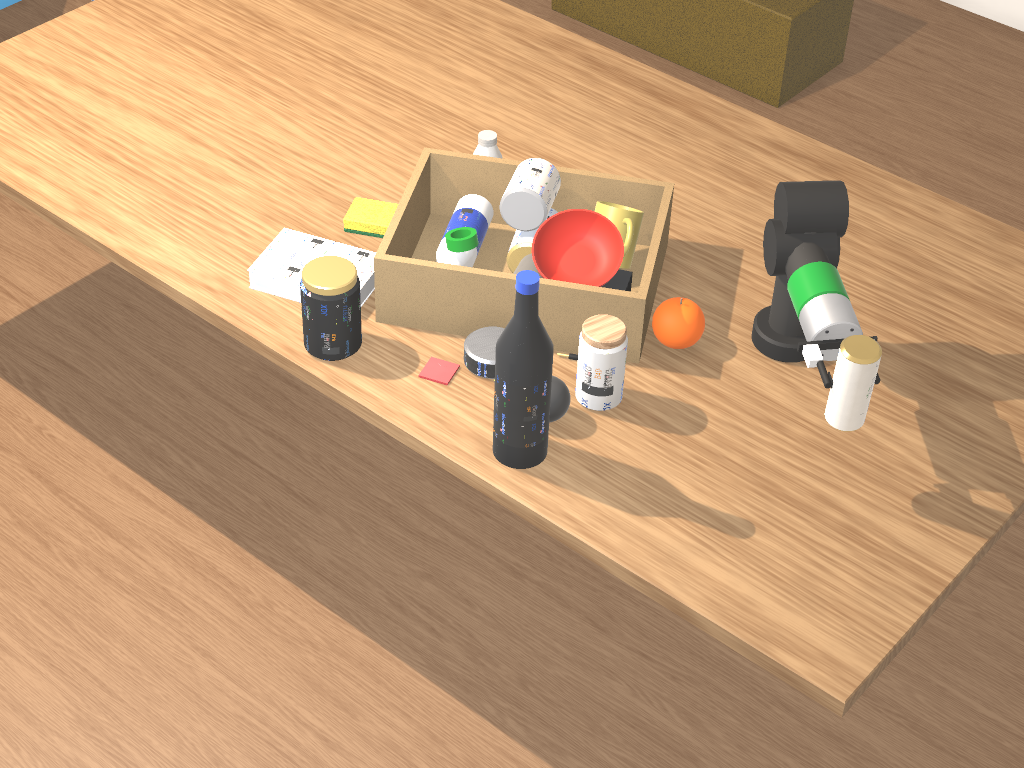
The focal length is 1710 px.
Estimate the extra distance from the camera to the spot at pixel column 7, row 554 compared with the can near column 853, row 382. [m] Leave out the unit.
0.92
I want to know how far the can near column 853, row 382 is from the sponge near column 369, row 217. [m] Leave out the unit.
0.89
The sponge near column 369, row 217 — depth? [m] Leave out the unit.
2.72
